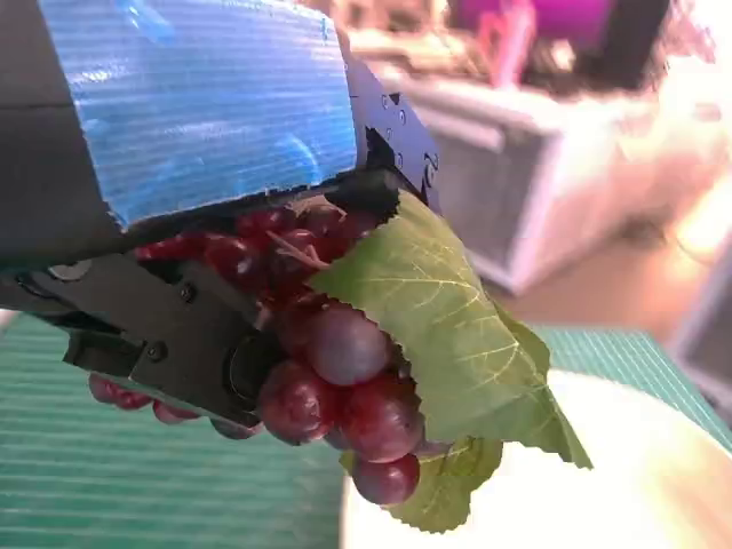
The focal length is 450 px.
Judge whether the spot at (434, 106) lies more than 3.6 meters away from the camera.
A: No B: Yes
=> A
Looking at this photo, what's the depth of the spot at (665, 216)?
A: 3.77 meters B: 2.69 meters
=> B
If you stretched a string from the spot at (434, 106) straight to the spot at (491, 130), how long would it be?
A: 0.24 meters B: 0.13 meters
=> A
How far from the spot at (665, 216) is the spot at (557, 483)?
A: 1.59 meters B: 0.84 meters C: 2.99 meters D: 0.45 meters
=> C
